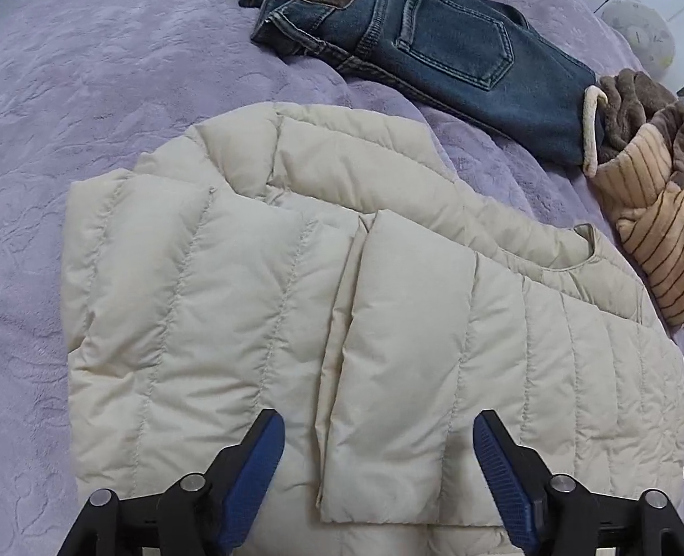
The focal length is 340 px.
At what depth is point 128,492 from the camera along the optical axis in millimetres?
86

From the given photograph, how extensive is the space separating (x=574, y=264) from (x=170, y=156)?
0.899 ft

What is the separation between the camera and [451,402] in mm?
126

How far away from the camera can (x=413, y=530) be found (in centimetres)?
10.6

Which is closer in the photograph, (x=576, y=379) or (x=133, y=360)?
(x=133, y=360)

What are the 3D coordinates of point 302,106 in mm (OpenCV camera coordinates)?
(-23, -95, 172)

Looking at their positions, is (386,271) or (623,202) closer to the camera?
(386,271)

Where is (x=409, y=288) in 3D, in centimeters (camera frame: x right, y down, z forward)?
(2.8, 0.4, 14.0)

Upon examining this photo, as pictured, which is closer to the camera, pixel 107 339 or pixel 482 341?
pixel 107 339

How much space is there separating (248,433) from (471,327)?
0.101 m

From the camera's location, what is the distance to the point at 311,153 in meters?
0.160

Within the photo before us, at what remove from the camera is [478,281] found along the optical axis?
0.152 metres

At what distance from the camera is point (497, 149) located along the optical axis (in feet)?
0.923

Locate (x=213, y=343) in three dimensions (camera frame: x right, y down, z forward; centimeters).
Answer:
(-4.5, 2.2, 11.2)

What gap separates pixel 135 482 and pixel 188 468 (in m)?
0.023

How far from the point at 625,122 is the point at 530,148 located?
0.183 meters

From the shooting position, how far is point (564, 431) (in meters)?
0.136

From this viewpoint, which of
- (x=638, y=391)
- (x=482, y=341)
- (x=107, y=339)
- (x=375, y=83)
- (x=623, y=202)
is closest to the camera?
(x=107, y=339)

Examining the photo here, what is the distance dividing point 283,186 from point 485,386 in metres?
0.128

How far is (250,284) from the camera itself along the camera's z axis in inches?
4.83

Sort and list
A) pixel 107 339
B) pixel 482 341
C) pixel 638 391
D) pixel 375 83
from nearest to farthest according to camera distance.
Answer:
pixel 107 339, pixel 482 341, pixel 638 391, pixel 375 83

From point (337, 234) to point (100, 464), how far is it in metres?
0.133

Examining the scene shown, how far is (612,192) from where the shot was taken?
0.324 m
